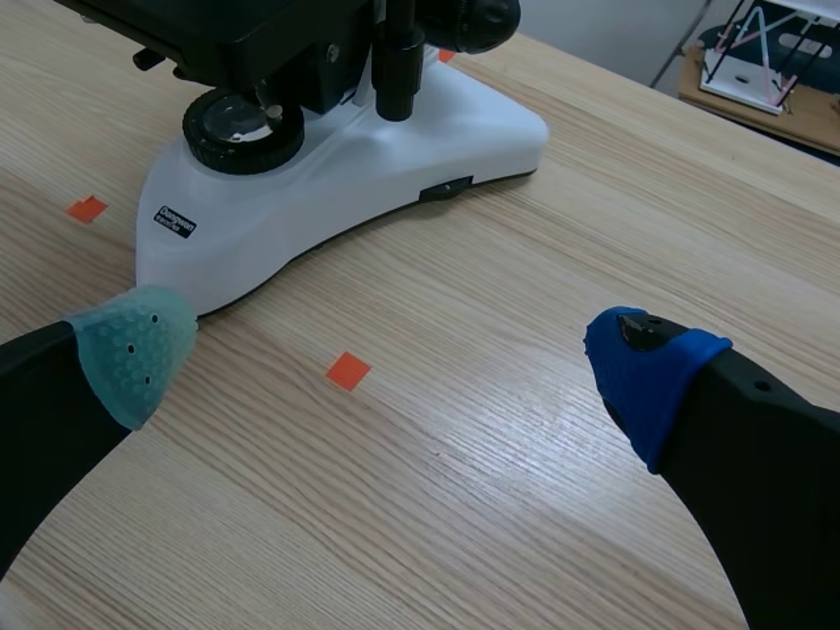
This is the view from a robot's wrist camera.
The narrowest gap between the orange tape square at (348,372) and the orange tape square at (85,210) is 195 mm.
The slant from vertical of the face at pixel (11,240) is 90 deg.
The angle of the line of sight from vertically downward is 30 deg.
